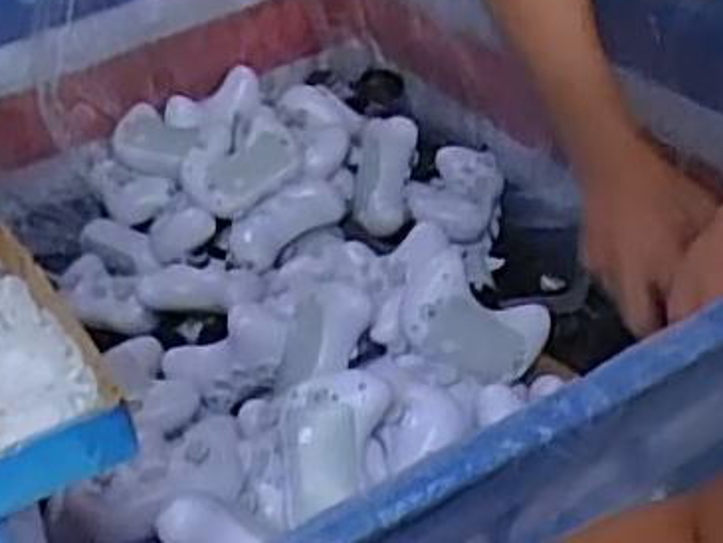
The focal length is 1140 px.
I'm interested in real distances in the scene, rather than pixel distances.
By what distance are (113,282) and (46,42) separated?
0.257 meters

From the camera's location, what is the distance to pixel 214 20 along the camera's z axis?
1.247 m

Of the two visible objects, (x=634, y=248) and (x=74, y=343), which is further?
(x=634, y=248)

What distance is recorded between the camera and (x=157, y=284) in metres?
1.020

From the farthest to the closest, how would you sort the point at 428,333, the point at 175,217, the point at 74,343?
1. the point at 175,217
2. the point at 428,333
3. the point at 74,343

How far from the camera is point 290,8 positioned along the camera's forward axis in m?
1.258

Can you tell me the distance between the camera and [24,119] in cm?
116.4

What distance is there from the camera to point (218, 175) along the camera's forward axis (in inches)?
41.70

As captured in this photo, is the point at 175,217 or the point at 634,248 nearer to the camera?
the point at 634,248

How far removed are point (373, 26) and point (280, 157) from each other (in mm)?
226

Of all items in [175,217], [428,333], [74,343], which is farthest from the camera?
[175,217]

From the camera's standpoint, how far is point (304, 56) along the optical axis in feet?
4.337

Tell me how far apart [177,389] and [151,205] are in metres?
0.300

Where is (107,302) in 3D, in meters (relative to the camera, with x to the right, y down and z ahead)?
(-0.231, 0.030, 1.055)

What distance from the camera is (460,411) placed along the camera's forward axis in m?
0.732

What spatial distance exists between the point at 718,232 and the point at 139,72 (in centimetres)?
69.5

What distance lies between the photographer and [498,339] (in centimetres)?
82.6

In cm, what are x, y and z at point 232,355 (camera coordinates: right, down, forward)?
(-9.7, 6.5, 86.3)

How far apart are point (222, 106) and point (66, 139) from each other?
167 millimetres

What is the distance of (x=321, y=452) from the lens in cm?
70.6

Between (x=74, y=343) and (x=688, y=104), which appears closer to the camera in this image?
(x=74, y=343)

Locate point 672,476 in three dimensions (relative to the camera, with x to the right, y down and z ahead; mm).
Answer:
(164, 108, 585)

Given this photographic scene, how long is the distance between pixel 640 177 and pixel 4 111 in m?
0.653
